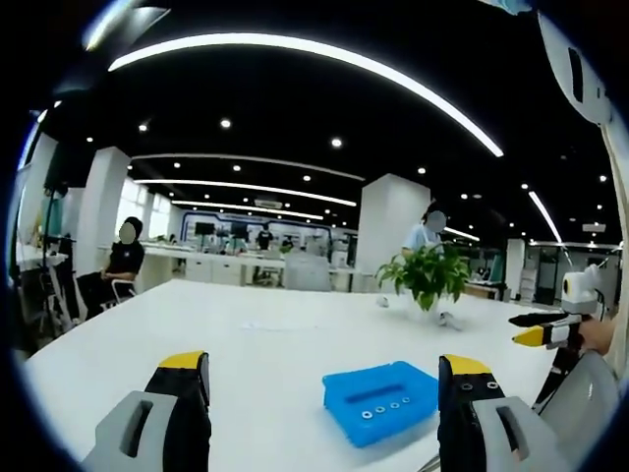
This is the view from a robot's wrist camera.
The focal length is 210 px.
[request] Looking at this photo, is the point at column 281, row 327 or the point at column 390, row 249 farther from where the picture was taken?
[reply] Given the point at column 281, row 327 and the point at column 390, row 249, the farther one from the lens is the point at column 390, row 249.
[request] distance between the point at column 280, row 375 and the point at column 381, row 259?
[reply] The distance separating the point at column 280, row 375 and the point at column 381, row 259 is roughly 299.0 cm.
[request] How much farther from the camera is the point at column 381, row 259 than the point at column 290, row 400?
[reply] The depth gap between the point at column 290, row 400 and the farther point at column 381, row 259 is 290.2 cm.
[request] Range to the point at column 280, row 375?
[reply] From where the picture was taken, the point at column 280, row 375 is about 33.7 cm away.
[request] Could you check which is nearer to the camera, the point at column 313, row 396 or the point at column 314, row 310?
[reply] The nearer to the camera, of the point at column 313, row 396 and the point at column 314, row 310, is the point at column 313, row 396.
